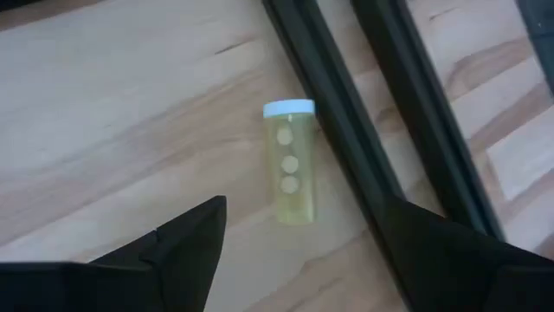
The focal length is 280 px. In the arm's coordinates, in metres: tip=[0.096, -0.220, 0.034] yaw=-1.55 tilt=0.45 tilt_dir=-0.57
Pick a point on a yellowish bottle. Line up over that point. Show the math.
Yellowish bottle: pixel (291, 162)
Spot straight below the gripper: (272, 190)
Gap right in the image ~ 0.011 m
Gap up in the image ~ 0.016 m
Image right, in the arm's axes = (cos(yaw), sin(yaw)) = (cos(-1.55), sin(-1.55)) = (0.021, -1.000)
Image up, in the arm's axes = (-sin(yaw), cos(yaw)) = (1.000, 0.021)
Move = gap right * image right + gap up * image up = 0.011 * (0.021, -1.000) + 0.016 * (1.000, 0.021) = (0.016, -0.011) m
Goal = tip + move = (0.096, -0.220) + (0.016, -0.011) = (0.112, -0.231) m
Length of the move = sqrt(0.016**2 + (-0.011)**2) = 0.019 m
Lined up to begin with (within 0.02 m)? 0.019 < 0.02, so yes
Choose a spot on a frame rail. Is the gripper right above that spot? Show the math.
Frame rail: pixel (333, 130)
Spot straight below the gripper: (272, 190)
Gap right in the image ~ 0.035 m
Gap up in the image ~ 0.034 m
Image right, in the arm's axes = (cos(yaw), sin(yaw)) = (cos(-1.55), sin(-1.55)) = (0.021, -1.000)
Image up, in the arm's axes = (-sin(yaw), cos(yaw)) = (1.000, 0.021)
Move = gap right * image right + gap up * image up = 0.035 * (0.021, -1.000) + 0.034 * (1.000, 0.021) = (0.035, -0.034) m
Goal = tip + move = (0.096, -0.220) + (0.035, -0.034) = (0.131, -0.254) m
Length of the move = sqrt(0.035**2 + (-0.034)**2) = 0.049 m
Lined up (within 0.02 m)? 0.049 >= 0.02, so no
